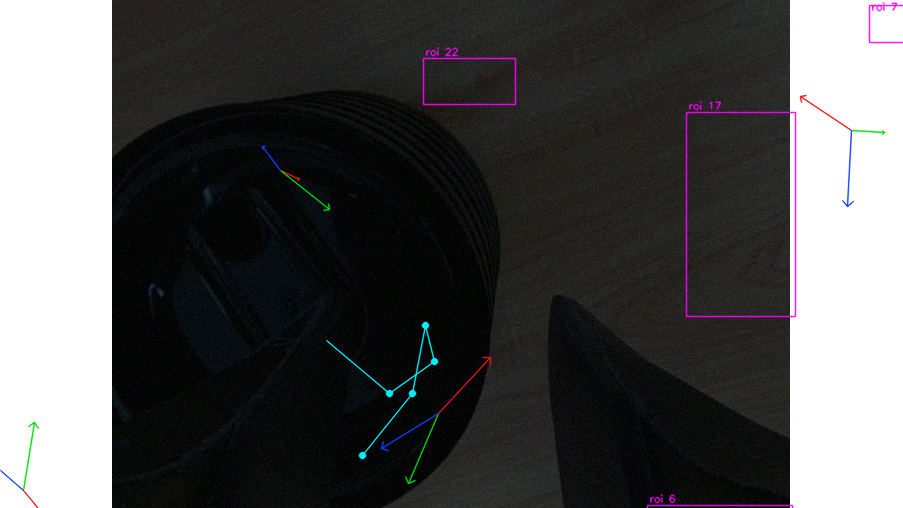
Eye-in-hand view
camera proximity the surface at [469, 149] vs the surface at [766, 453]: surface at [766, 453]
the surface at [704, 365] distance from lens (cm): 22.4
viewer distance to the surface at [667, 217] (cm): 21.5
